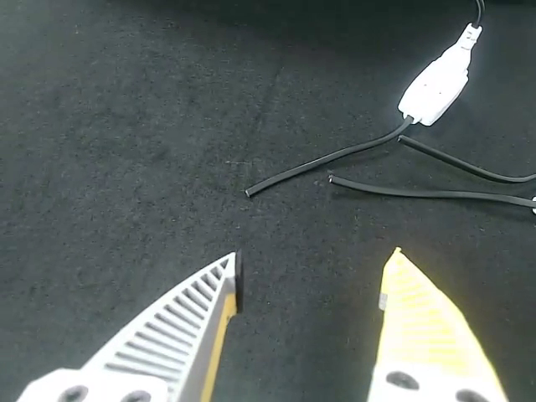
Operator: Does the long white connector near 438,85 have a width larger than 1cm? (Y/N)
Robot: Y
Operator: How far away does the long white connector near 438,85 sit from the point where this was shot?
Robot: 26.4cm
